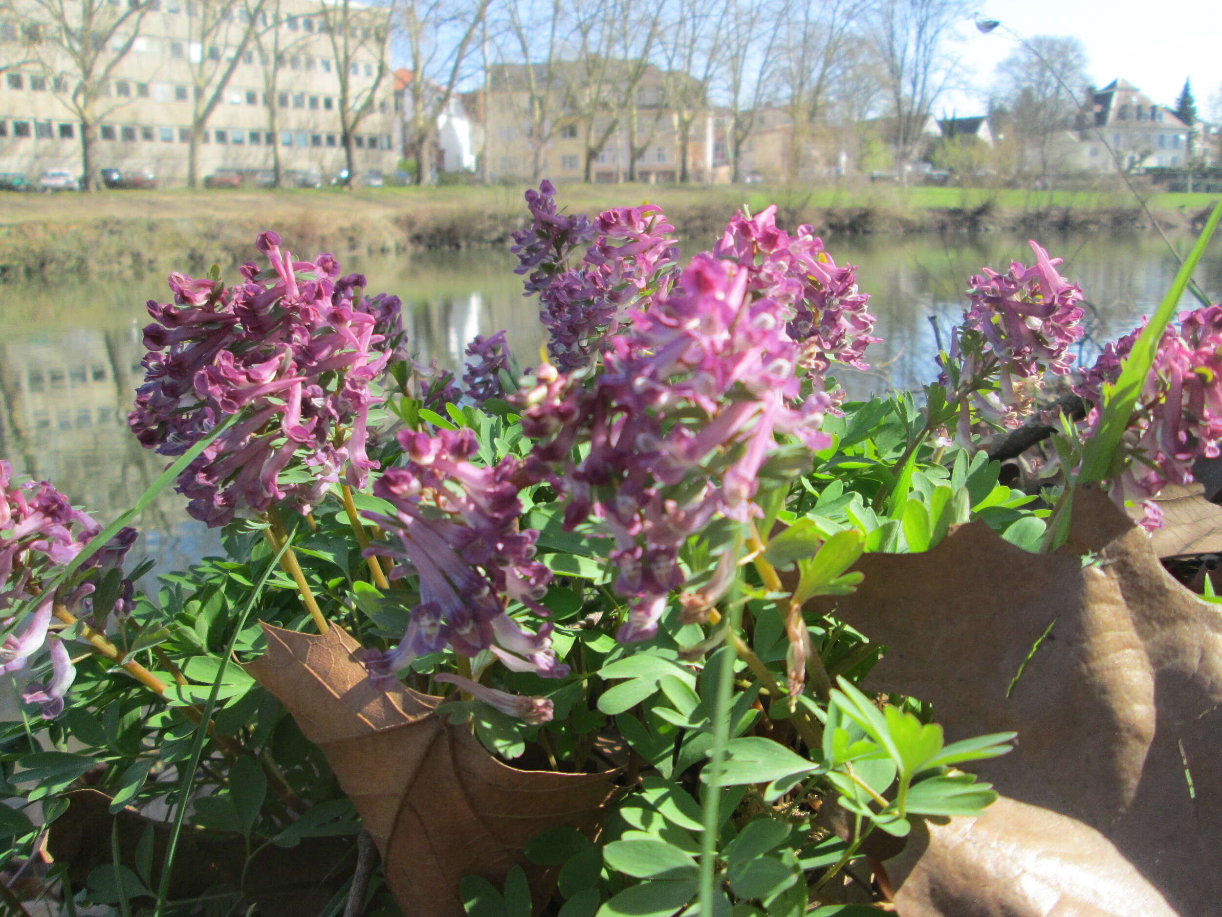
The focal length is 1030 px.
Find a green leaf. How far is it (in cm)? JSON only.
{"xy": [760, 762], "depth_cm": 19.9}
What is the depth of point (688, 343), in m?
0.162
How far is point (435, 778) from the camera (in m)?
0.215
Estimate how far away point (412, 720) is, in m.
0.211
